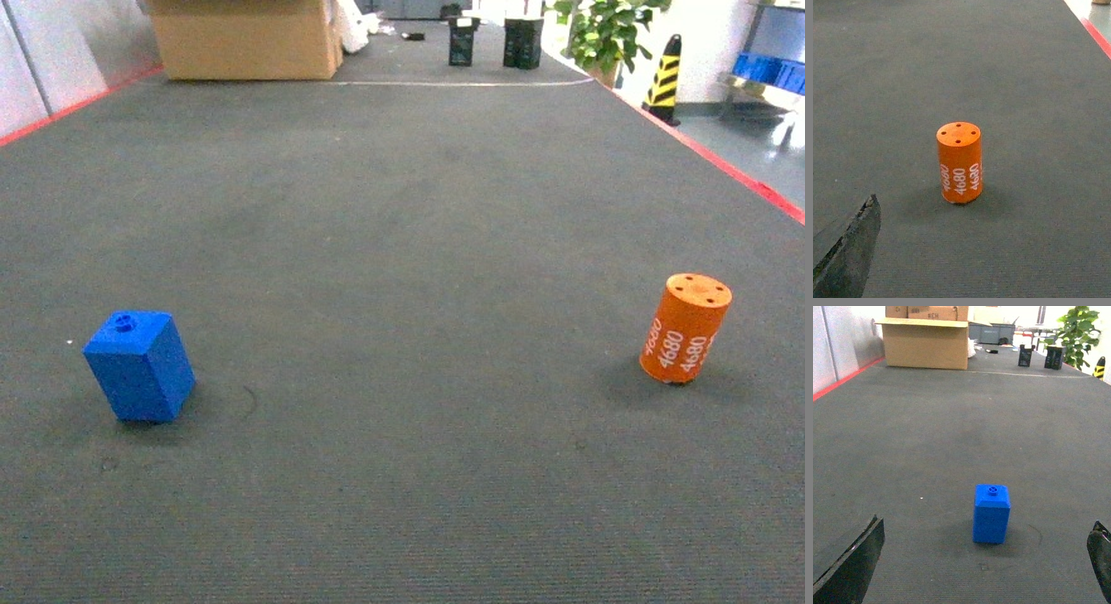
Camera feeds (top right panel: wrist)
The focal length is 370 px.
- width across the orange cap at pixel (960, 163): 4.4 centimetres
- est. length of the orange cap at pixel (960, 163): 8.7 centimetres
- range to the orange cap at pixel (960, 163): 36.7 centimetres
